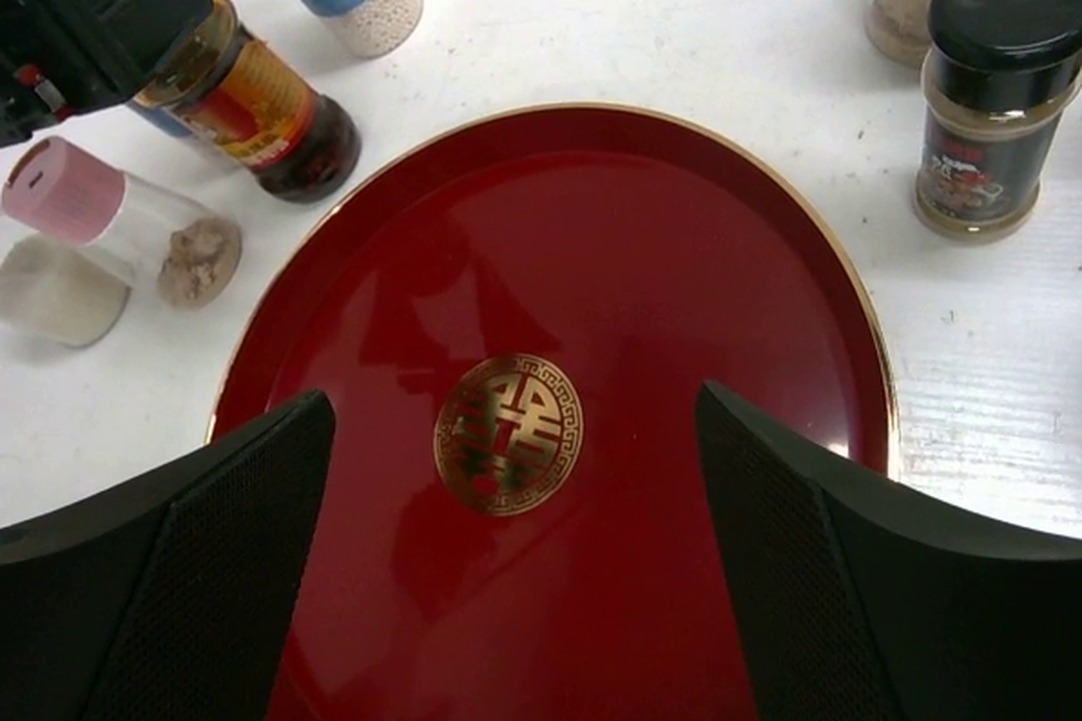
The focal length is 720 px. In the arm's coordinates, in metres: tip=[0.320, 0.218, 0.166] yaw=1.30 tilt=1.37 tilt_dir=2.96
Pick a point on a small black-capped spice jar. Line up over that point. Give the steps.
Small black-capped spice jar: at (1017, 13)
Where the gripper would land: (682, 518)
Gap right in the picture ≈ 0.122 m
Gap up in the picture ≈ 0.095 m
Picture right, in the arm's axes = (cos(yaw), sin(yaw)) = (cos(1.30), sin(1.30)) = (0.267, 0.964)
Picture up, in the arm's axes = (-sin(yaw), cos(yaw)) = (-0.964, 0.267)
Move = gap right · picture right + gap up · picture up = 0.122 · (0.267, 0.964) + 0.095 · (-0.964, 0.267) = (-0.059, 0.143) m
Target = tip + move = (0.320, 0.218) + (-0.059, 0.143) = (0.261, 0.361) m
Length of the move = √((-0.059)² + 0.143²) = 0.155 m
Lined up to begin with (within 0.02 m)? 0.155 ≥ 0.02, so no
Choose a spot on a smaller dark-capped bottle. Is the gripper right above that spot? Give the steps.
Smaller dark-capped bottle: at (225, 84)
Where the gripper would land: (682, 518)
Gap right in the picture ≈ -0.172 m
Gap up in the picture ≈ 0.198 m
Picture right, in the arm's axes = (cos(yaw), sin(yaw)) = (cos(1.30), sin(1.30)) = (0.267, 0.964)
Picture up, in the arm's axes = (-sin(yaw), cos(yaw)) = (-0.964, 0.267)
Move = gap right · picture right + gap up · picture up = -0.172 · (0.267, 0.964) + 0.198 · (-0.964, 0.267) = (-0.237, -0.113) m
Target = tip + move = (0.320, 0.218) + (-0.237, -0.113) = (0.083, 0.105) m
Length of the move = √((-0.237)² + (-0.113)²) = 0.263 m
Lined up (within 0.02 m)? 0.263 ≥ 0.02, so no
